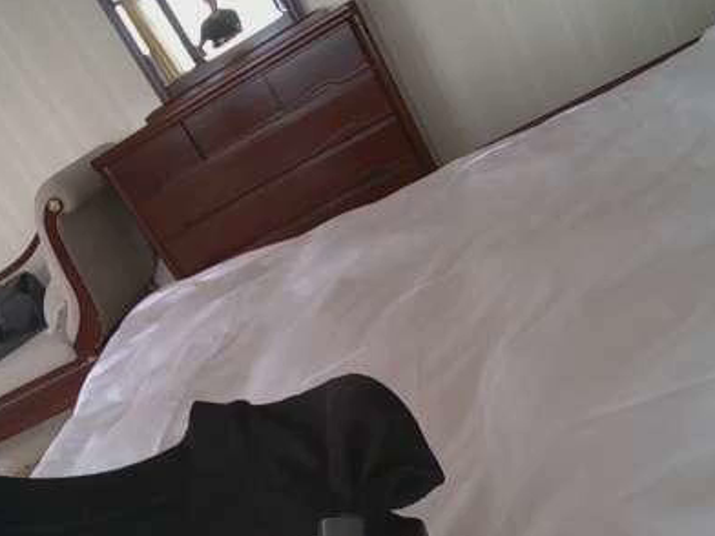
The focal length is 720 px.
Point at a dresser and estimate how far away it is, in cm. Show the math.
Pixel: (298, 134)
Edge pixels: (133, 212), (393, 82)
Span in the image = √((393 - 133)² + (212 - 82)²) = 291 px
Physical span ≈ 111.9 cm
Distance = focal length × physical span / span in the image = 720 × 111.9 / 291 = 276.9 cm
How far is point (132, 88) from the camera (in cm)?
306.2
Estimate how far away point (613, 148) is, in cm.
89.5
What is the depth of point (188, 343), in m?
1.075
